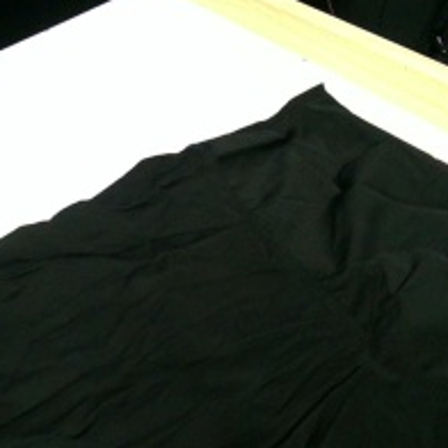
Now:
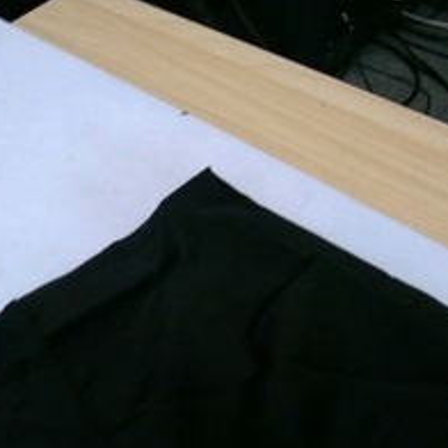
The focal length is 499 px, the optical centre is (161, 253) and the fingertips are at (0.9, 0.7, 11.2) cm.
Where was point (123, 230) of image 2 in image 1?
[263, 115]
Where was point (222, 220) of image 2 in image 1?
[327, 113]
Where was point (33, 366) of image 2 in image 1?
[206, 170]
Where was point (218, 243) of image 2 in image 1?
[323, 126]
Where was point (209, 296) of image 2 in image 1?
[314, 154]
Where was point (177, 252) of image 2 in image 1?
[295, 129]
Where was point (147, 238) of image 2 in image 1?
[278, 120]
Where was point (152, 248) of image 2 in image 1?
[280, 125]
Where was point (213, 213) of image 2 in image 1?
[322, 108]
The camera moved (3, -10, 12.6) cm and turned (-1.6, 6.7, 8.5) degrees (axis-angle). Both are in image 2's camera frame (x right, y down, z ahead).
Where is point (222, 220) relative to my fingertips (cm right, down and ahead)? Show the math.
Same point in image 1: (327, 113)
Lens distortion: small
With the camera's turn undone = (327, 113) rotated by (1.6, -6.7, -8.5) degrees = (243, 84)
Disparity in y = 84 − 220 = -136 px
Pixels from centre = 84 − 253 = -169 px
Depth = (focal length × move down − pixels from centre × move ahead) / disparity = (499 × (-10) − (-169) × 12.6) / (-136) = (-4990 − (-2129.4)) / (-136) = -2860.6 / (-136) = 21.0 cm
Right of the camera = (x − centre x) × depth / focal length = (222 − 161) × 21.0 / 499 = 2.6 cm
Down from the camera = (y − centre y) × depth / focal length = (220 − 253) × 21.0 / 499 = -1.4 cm
From the fingertips = (right, down, depth) − fingertips = (2.6, -1.4, 21.0) − (0.9, 0.7, 11.2) = (1.7, -2.1, 9.8) cm
Would closing now pinch that exact spot? no
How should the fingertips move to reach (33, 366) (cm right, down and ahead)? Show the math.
Same point in image 1: (206, 170)
Lens distortion: small
With the camera's turn undone = (206, 170) rotated by (1.6, -6.7, -8.5) degrees = (134, 154)
Disparity in y = 154 − 366 = -212 px
Pixels from centre = 154 − 253 = -99 px
Depth = (focal length × move down − pixels from centre × move ahead) / disparity = (499 × (-10) − (-99) × 12.6) / (-212) = (-4990 − (-1247.4)) / (-212) = -3742.6 / (-212) = 17.7 cm
Right of the camera = (x − centre x) × depth / focal length = (33 − 161) × 17.7 / 499 = -4.5 cm
Down from the camera = (y − centre y) × depth / focal length = (366 − 253) × 17.7 / 499 = 4.0 cm
From the fingertips = (right, down, depth) − fingertips = (-4.5, 4.0, 17.7) − (0.9, 0.7, 11.2) = (-5.4, 3.3, 6.5) cm
Would closing now pinch that exact spot? no
